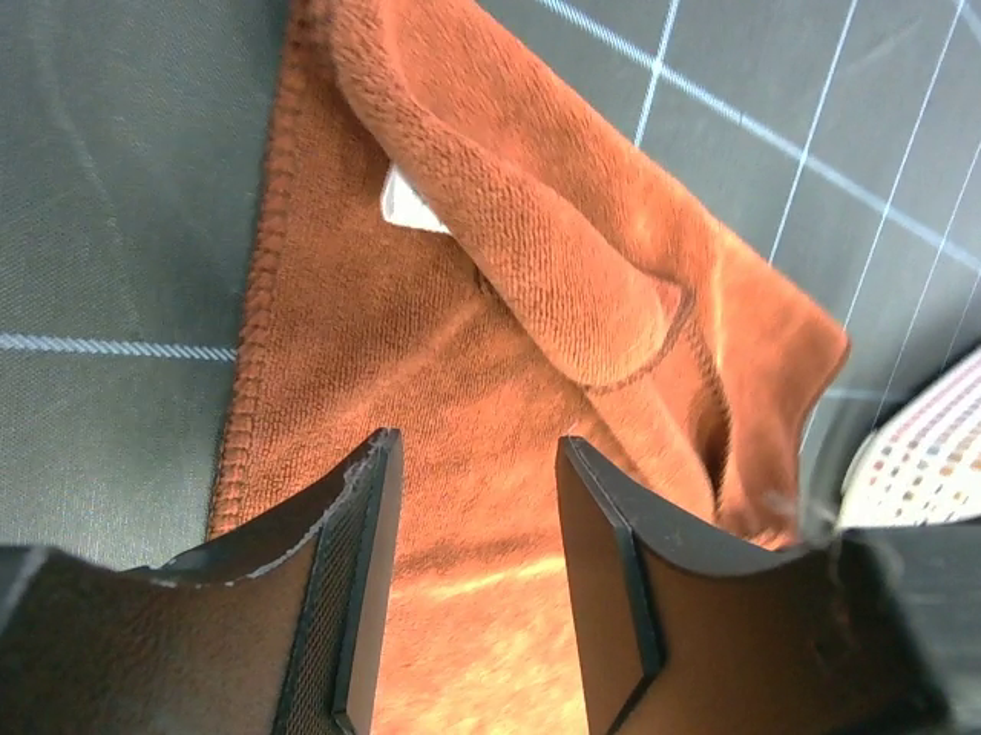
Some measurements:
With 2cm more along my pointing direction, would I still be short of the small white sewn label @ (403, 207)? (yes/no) Yes.
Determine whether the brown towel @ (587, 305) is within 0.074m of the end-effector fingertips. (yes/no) Yes.
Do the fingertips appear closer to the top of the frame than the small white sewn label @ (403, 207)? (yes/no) No.
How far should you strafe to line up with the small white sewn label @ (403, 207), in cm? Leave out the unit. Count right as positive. -1.7
